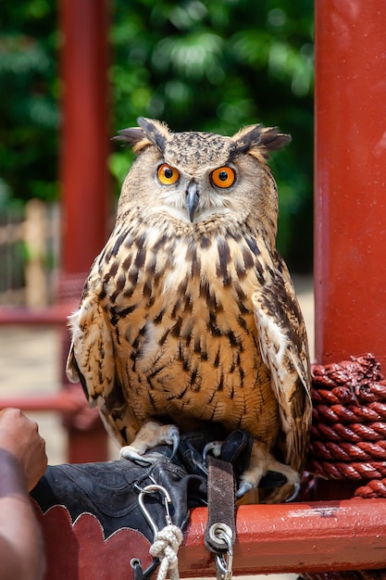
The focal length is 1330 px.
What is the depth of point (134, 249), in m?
1.639
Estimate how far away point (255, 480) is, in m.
1.639
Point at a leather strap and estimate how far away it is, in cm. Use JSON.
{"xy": [220, 501], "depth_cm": 144.8}
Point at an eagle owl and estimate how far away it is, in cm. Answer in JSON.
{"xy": [197, 304], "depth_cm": 159.7}
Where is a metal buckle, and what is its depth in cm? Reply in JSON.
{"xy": [146, 511], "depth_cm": 143.2}
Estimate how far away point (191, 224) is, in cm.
164.9
